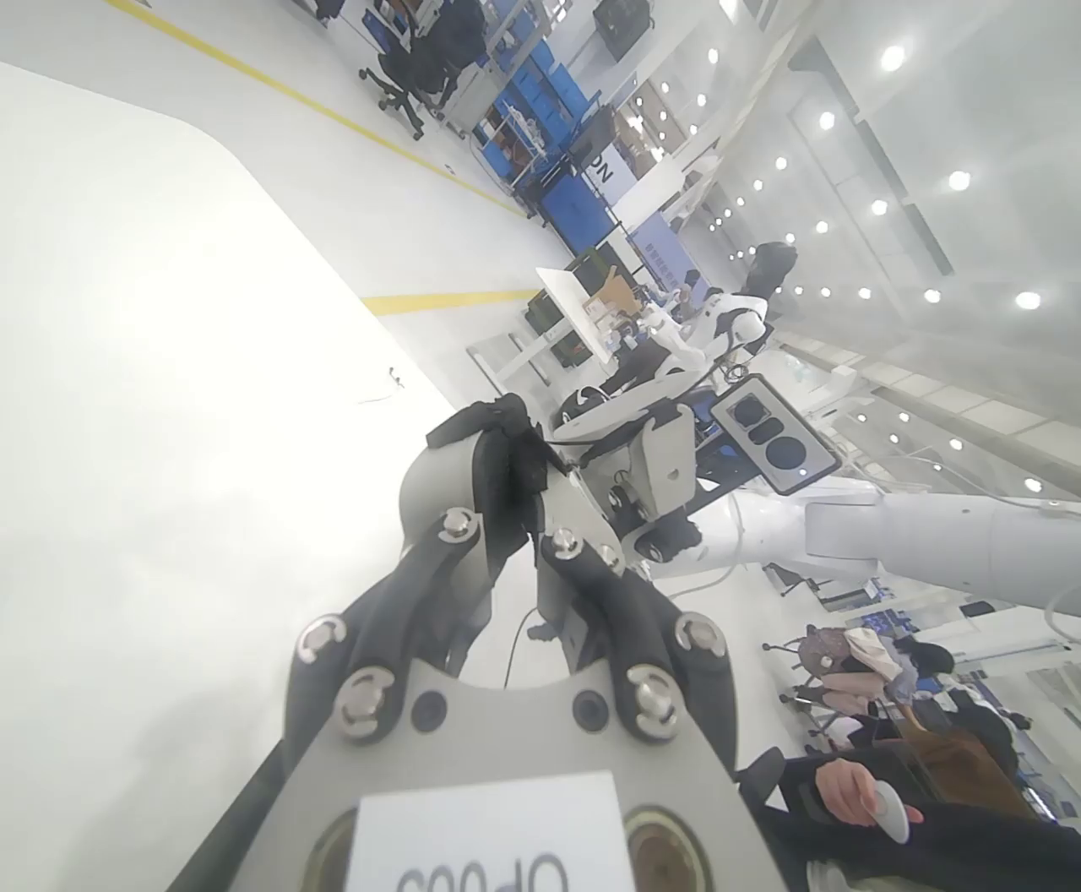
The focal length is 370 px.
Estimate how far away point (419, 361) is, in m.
1.779
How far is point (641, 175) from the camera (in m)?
5.432
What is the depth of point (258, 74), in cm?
206.7
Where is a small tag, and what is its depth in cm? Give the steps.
Location: (545, 834)
Opposite edges: (355, 832), (623, 832)
Apparent size = 623 - 355 = 268 px
Physical size ≈ 3.4 cm
Depth = focal length · physical size / apparent size = 370 · 3.4 / 268 = 4.7 cm
